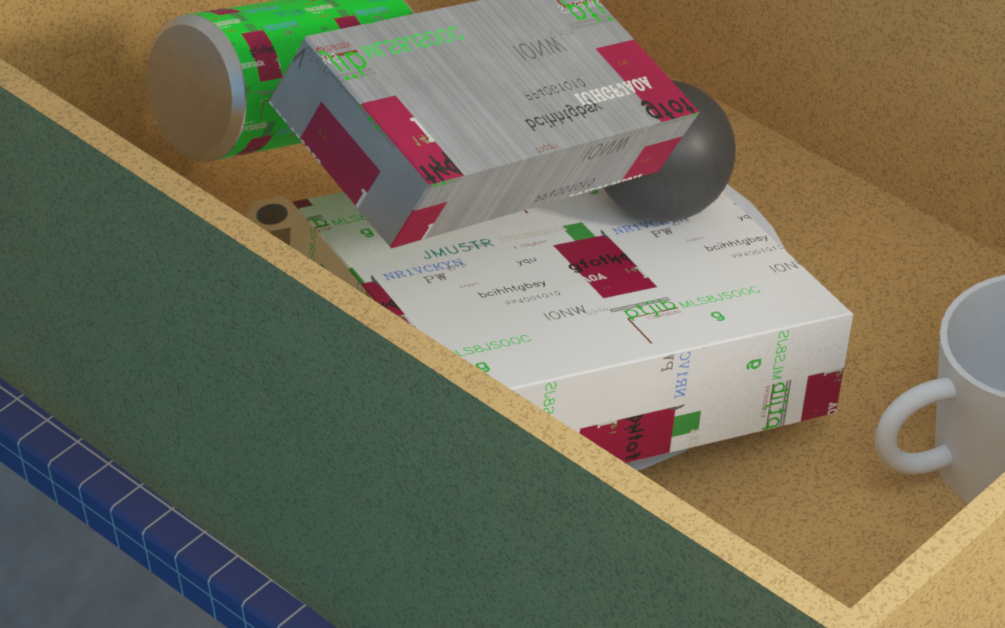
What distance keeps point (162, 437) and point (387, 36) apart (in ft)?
0.757

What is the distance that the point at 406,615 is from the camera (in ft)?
4.120

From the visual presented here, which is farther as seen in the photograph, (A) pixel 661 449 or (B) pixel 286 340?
(A) pixel 661 449

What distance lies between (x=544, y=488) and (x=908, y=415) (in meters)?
0.259

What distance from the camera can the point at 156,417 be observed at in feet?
4.384

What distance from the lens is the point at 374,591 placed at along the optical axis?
4.153ft

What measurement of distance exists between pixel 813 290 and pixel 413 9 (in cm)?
38.2

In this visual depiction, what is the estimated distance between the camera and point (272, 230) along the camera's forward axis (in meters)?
1.493

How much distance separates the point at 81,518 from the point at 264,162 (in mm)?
241

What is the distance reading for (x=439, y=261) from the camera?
4.373 feet

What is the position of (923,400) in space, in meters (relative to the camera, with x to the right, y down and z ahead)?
(0.188, 0.039, 1.301)

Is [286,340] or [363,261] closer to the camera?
[286,340]

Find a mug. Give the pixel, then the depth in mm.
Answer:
[959,398], 1304 mm

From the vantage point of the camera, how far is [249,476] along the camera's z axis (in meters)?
1.297

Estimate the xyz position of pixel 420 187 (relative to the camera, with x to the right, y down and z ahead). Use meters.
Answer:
(-0.033, -0.052, 1.185)

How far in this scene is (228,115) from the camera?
127.7 cm

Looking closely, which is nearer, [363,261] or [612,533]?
[612,533]

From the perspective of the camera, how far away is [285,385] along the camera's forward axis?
1.220 m
